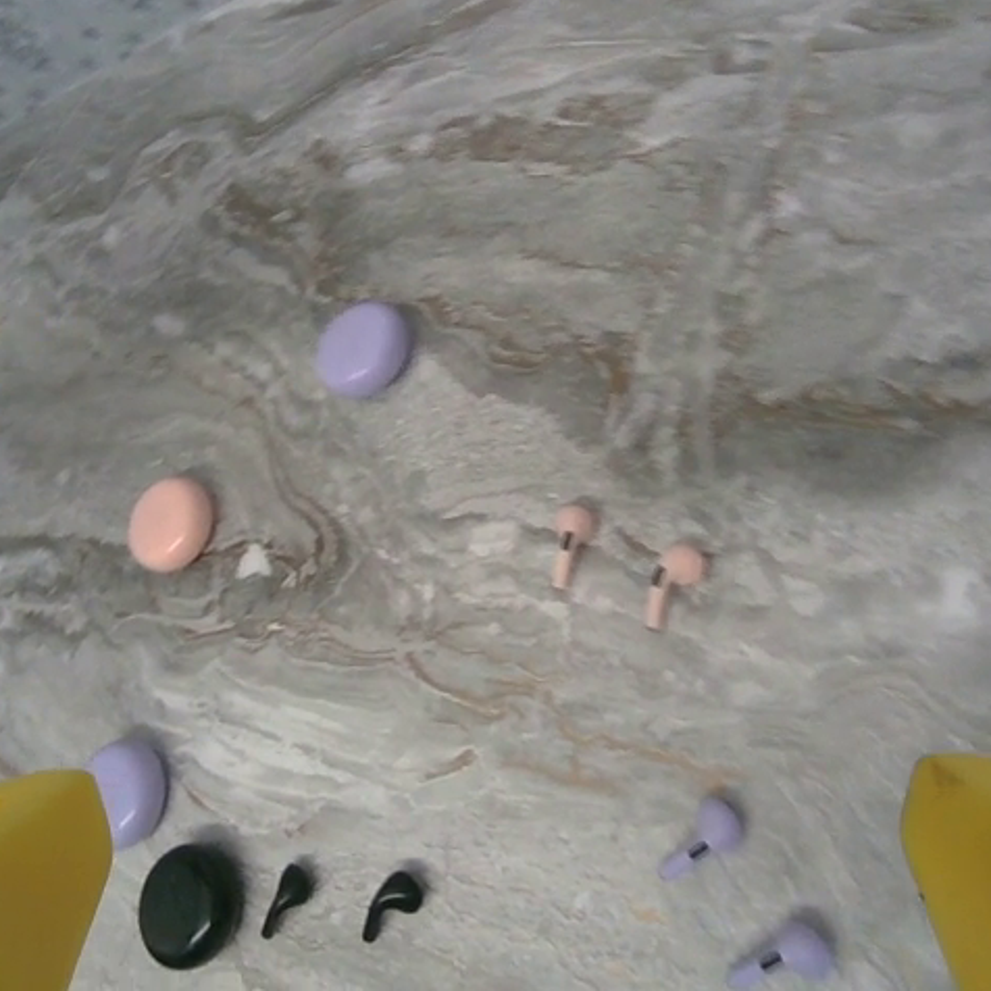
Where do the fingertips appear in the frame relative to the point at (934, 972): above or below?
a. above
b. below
a
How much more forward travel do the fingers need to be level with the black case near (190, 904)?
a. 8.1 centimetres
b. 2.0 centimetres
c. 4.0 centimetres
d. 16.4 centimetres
d
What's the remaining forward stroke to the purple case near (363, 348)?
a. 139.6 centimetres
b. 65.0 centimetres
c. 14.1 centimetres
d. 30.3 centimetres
d
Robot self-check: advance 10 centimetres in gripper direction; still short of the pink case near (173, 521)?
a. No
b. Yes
b
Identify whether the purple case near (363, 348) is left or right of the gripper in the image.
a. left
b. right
a
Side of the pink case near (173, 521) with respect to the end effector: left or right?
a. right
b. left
b
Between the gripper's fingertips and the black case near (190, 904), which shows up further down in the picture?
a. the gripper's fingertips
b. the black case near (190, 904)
b
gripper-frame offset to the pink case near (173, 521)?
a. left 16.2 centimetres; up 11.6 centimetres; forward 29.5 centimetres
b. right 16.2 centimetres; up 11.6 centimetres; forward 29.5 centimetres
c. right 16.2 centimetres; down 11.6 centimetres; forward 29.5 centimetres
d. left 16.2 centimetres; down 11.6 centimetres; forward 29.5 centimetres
d
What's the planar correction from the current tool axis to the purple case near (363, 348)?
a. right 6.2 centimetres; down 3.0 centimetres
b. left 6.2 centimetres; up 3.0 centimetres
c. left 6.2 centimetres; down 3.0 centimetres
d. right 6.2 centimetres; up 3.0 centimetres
c
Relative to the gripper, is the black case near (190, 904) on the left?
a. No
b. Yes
b
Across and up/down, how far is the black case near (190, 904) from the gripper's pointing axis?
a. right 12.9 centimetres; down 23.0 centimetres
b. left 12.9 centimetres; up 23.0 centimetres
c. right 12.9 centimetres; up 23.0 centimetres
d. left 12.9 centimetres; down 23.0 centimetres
d
